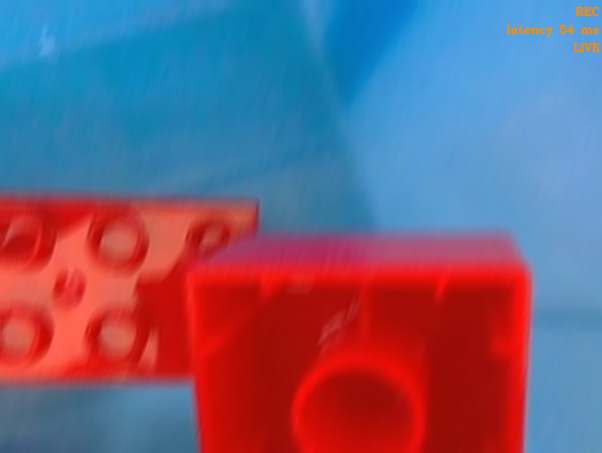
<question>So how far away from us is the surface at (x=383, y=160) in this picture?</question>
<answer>Approximately 141 mm</answer>
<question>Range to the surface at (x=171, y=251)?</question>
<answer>Approximately 130 mm</answer>
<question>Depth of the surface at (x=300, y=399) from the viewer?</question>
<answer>Approximately 61 mm</answer>
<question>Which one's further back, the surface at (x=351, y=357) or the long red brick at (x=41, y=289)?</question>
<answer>The long red brick at (x=41, y=289)</answer>
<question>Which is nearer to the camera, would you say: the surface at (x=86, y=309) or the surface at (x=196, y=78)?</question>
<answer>The surface at (x=86, y=309)</answer>
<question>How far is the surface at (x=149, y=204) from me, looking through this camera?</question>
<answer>Approximately 131 mm</answer>
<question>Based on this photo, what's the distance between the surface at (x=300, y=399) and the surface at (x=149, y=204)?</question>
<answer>Approximately 77 mm</answer>
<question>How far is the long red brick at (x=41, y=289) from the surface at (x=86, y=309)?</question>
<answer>Approximately 8 mm</answer>
